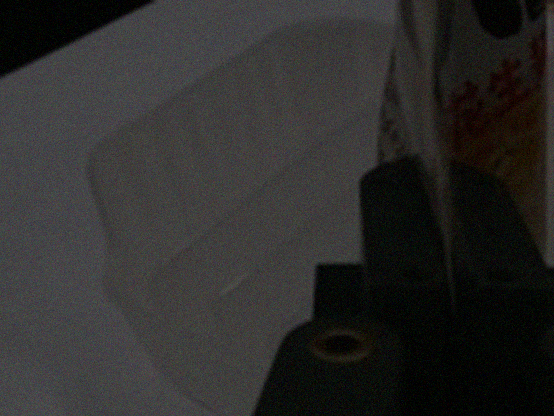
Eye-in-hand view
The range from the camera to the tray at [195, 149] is 29.5cm.
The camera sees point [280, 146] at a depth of 32.3cm.
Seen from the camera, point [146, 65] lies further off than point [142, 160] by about 26.8cm.
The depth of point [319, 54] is 31.8cm.
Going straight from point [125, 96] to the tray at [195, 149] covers 23.3cm.
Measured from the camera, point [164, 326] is 25.3cm away.
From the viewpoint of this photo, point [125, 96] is 51.2cm away.
